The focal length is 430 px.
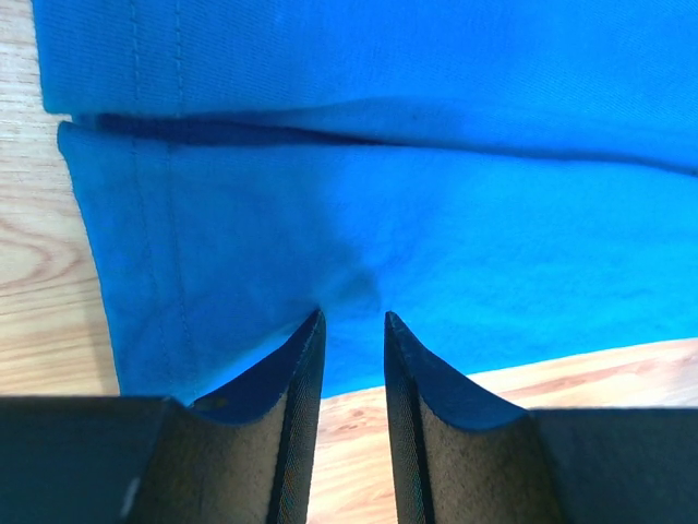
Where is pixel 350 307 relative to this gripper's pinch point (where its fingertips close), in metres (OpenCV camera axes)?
(-0.001, -0.006, 0.001)

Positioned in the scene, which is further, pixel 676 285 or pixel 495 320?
pixel 676 285

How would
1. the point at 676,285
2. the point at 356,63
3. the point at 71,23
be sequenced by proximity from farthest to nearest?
1. the point at 676,285
2. the point at 356,63
3. the point at 71,23

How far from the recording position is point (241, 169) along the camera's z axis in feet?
0.349

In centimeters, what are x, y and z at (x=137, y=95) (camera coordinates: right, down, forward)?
(-4.3, -3.4, 8.4)

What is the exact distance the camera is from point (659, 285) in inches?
8.45

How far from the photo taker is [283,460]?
6.6cm

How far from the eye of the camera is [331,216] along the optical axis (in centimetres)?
12.5

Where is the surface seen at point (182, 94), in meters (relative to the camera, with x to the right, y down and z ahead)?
(-0.036, -0.035, 0.087)

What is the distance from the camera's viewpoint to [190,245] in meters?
0.113

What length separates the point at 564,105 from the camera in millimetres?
123

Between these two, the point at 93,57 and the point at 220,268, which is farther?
the point at 220,268

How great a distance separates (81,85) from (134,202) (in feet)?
0.094

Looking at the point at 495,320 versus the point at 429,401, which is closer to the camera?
the point at 429,401

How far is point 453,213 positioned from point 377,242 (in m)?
0.027

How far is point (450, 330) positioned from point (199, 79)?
0.132m

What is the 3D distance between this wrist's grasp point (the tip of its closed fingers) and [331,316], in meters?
0.008

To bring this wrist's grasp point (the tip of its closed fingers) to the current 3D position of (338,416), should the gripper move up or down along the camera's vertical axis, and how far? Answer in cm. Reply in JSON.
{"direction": "down", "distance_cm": 5.1}

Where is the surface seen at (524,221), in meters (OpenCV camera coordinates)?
(0.060, -0.016, 0.153)

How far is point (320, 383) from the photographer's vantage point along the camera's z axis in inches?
5.03

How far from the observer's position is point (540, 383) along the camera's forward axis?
25.4 centimetres

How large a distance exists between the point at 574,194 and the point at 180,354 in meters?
0.144

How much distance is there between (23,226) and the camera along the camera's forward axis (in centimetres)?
9.9

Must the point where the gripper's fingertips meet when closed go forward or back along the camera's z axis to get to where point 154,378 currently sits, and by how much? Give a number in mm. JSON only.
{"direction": "back", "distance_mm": 18}

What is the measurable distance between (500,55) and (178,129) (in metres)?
0.081

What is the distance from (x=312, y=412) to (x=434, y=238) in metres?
0.070

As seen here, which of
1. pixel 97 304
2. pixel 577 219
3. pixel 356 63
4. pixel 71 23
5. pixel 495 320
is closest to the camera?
pixel 71 23
